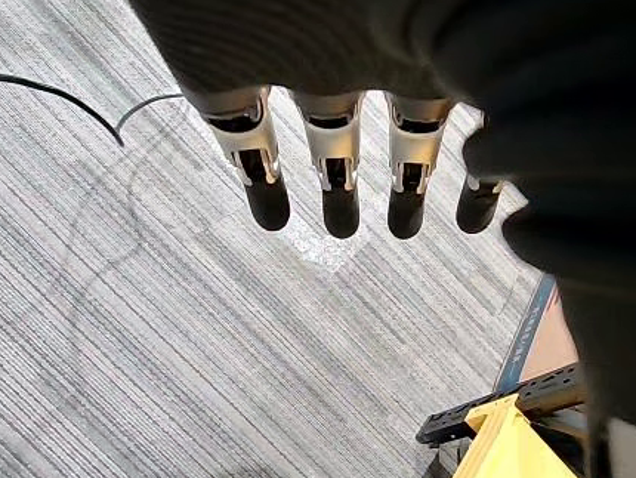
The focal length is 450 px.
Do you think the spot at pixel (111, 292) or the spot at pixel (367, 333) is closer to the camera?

the spot at pixel (111, 292)

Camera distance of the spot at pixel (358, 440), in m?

~0.622 m

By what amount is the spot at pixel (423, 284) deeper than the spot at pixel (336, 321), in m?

~0.123 m

